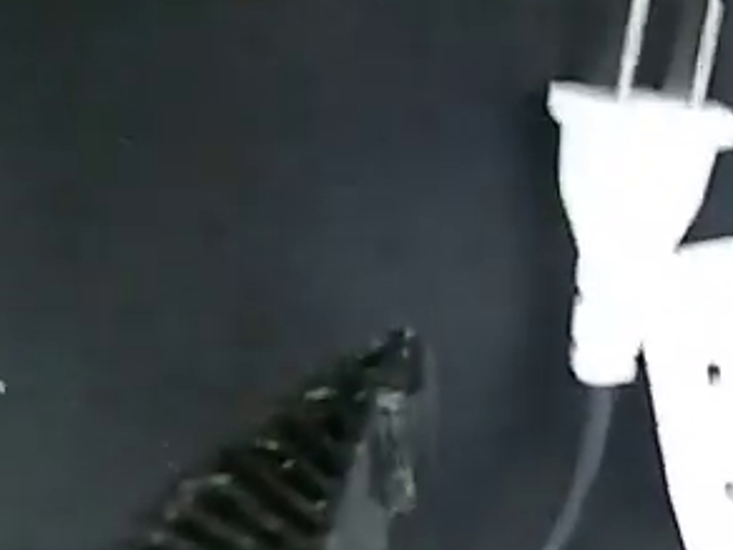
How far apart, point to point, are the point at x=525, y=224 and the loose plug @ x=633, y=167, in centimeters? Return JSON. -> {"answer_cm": 2.1}
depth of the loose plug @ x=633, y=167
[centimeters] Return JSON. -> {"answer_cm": 15.0}
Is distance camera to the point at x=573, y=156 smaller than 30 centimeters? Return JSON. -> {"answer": true}
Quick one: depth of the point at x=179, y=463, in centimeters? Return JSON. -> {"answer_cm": 19.5}
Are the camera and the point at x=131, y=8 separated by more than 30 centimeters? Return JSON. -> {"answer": false}
